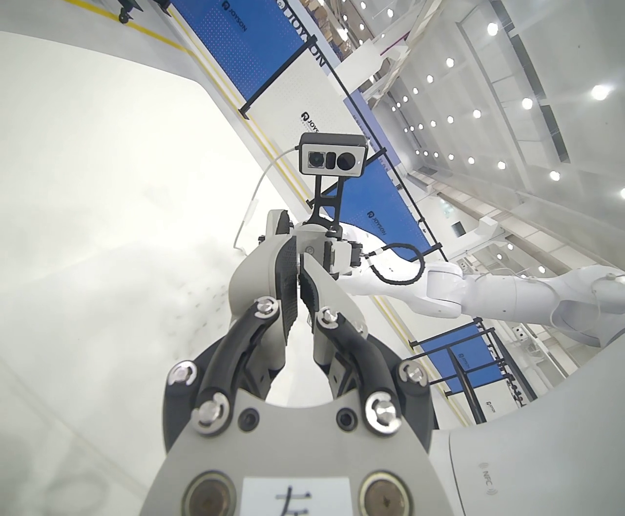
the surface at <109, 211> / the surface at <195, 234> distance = 0.108 meters
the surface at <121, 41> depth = 1.553 meters
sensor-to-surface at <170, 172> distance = 0.352 meters
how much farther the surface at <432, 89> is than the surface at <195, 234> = 6.956 meters
